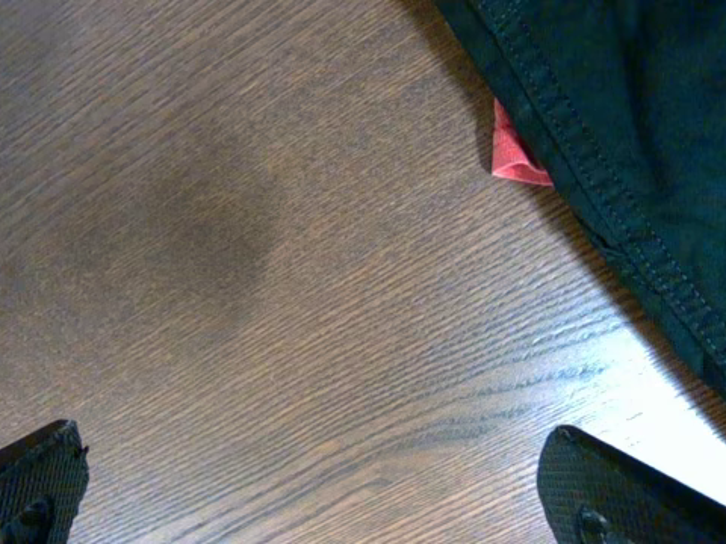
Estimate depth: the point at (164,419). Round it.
The point at (164,419) has a depth from the camera of 21cm.
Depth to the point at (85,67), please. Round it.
From the lens, the point at (85,67) is about 20cm away.
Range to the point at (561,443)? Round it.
The distance between the lens and the point at (561,443) is 9cm.
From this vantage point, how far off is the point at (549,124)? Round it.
The range from the camera to the point at (549,124) is 18cm.
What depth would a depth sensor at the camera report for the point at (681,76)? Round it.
Seen from the camera, the point at (681,76) lies at a depth of 18cm.
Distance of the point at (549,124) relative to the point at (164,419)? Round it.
Going straight from the point at (164,419) to the point at (549,124) covers 19cm.
